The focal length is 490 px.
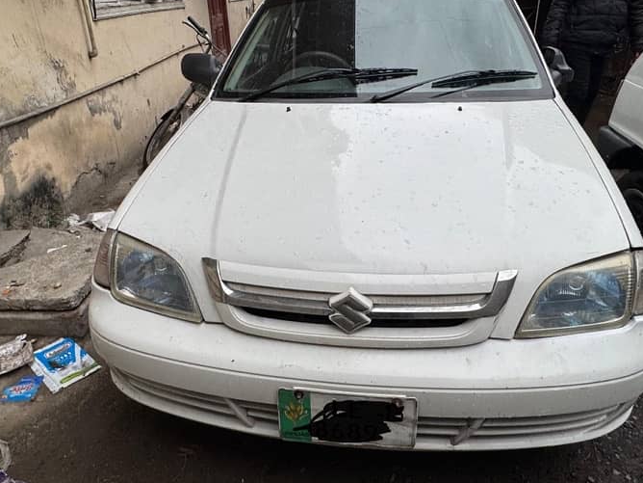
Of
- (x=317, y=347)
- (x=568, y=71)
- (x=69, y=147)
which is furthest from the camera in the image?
(x=69, y=147)

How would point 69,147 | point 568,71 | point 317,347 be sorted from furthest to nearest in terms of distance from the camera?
point 69,147 > point 568,71 > point 317,347

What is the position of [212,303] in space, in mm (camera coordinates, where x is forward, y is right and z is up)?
(1465, -321, -181)

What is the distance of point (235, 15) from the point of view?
9.43 meters

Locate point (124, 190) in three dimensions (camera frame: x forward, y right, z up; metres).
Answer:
(4.25, -1.68, 0.44)

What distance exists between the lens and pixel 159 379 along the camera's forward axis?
149cm

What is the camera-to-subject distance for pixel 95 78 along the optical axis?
160 inches

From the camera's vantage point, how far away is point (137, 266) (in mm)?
1570

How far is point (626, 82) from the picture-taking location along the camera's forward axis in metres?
2.84

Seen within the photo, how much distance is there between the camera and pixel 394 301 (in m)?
1.35

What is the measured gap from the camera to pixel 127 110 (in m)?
4.64

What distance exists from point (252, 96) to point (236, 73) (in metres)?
0.30

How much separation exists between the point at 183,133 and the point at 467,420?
1518mm

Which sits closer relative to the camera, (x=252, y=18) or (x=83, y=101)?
(x=252, y=18)

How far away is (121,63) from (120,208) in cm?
342

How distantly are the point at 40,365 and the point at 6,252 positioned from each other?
88 centimetres

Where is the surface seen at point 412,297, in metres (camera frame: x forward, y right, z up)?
(1.34, 0.25, -0.15)

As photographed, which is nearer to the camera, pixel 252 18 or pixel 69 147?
pixel 252 18

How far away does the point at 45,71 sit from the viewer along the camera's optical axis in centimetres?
344

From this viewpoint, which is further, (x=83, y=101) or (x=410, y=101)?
(x=83, y=101)

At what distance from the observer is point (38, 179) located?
3363 millimetres

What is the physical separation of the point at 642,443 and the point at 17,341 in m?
2.73

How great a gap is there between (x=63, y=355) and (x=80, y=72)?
2473 mm
